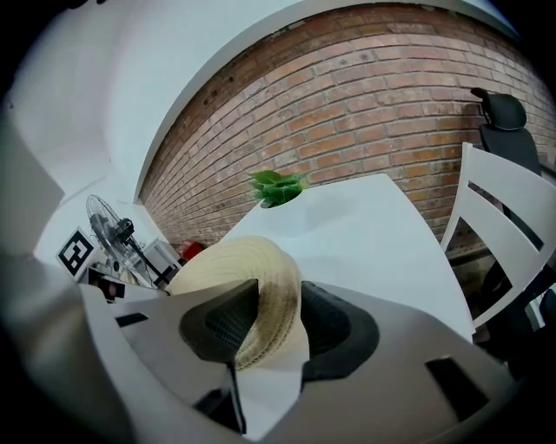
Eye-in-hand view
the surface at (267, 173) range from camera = 0.28 metres.
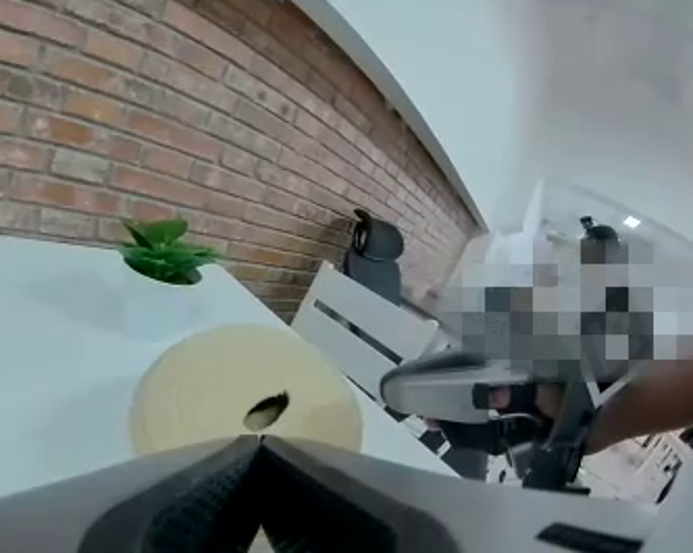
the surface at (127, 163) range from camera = 0.51 metres.
